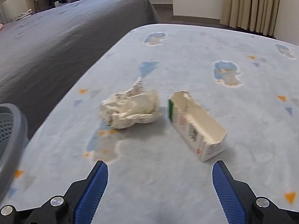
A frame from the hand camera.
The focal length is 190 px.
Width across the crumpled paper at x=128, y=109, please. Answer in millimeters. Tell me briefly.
About 47 mm, judging by the image.
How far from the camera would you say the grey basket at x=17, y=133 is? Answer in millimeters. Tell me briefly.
Looks like 223 mm.
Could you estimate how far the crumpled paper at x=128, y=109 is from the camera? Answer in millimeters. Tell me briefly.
Close to 216 mm.
